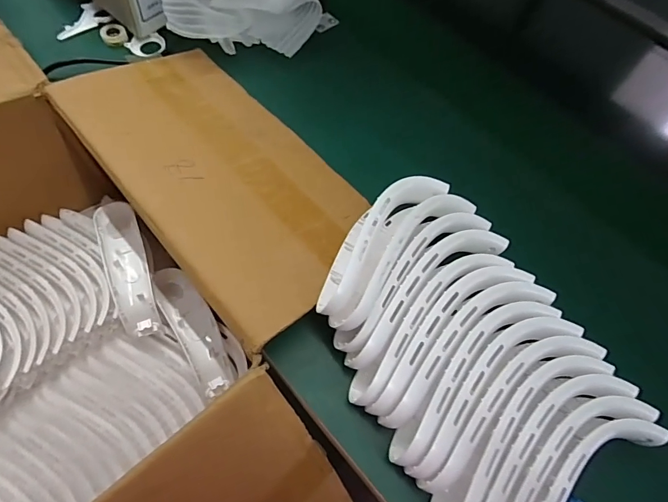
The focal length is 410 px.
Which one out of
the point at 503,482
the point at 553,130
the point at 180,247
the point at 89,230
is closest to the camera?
the point at 503,482

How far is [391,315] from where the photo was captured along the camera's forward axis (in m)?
0.354

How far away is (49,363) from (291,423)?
0.362 metres

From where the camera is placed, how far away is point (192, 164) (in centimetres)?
42.9

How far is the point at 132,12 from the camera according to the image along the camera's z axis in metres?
0.517

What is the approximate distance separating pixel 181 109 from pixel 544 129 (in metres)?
1.043

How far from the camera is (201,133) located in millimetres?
454

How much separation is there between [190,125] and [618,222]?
80.6cm

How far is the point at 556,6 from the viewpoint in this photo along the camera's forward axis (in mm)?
1137

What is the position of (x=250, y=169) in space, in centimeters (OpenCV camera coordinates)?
(-9.0, -8.7, 43.6)

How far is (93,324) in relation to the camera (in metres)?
0.518

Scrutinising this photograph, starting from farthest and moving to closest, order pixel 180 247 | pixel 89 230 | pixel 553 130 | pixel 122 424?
pixel 553 130
pixel 89 230
pixel 122 424
pixel 180 247

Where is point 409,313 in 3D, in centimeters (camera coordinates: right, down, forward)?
(6.6, 5.5, 35.8)

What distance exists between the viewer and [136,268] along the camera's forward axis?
52.6 centimetres

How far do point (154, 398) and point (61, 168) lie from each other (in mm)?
338

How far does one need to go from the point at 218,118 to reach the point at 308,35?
17.2cm

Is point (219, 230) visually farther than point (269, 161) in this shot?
No

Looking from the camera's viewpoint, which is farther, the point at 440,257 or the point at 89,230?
the point at 89,230

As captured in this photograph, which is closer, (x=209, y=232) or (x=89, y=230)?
(x=209, y=232)

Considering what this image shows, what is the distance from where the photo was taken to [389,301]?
0.358m

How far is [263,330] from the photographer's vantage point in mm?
351

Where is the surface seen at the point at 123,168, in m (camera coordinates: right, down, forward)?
(-0.213, -0.083, 0.413)

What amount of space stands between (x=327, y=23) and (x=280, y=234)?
0.377 m
